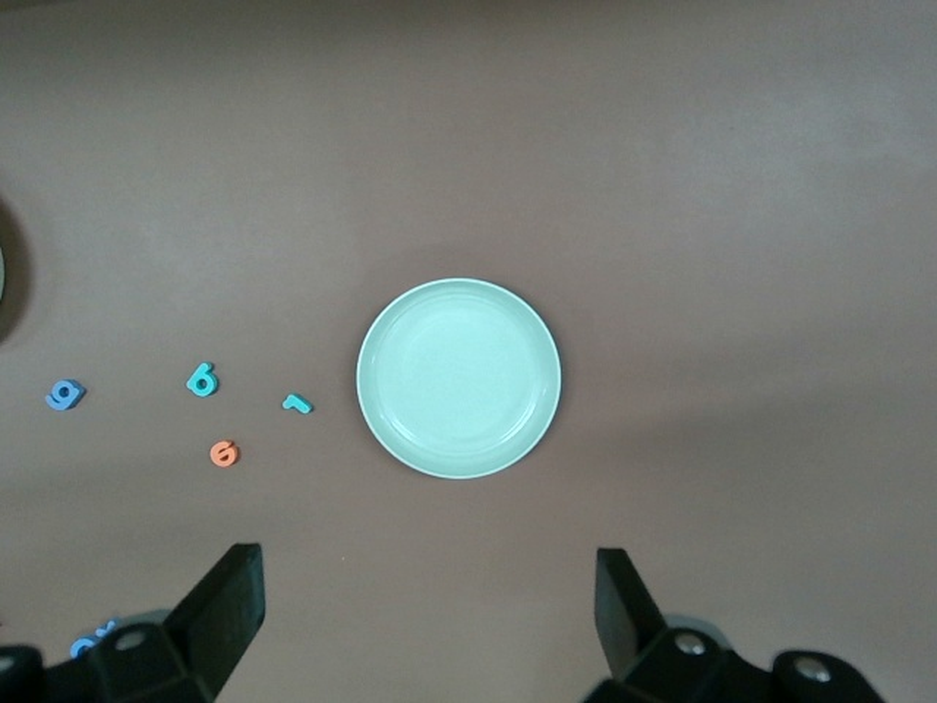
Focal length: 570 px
[request] Ignore everything else; how wide is the mint green plate at pixel 460,359?
[reply] 0.198 metres.
[request] how far away is the mint green plate at pixel 460,359 from the camera in this shot
[reply] 0.573 metres.
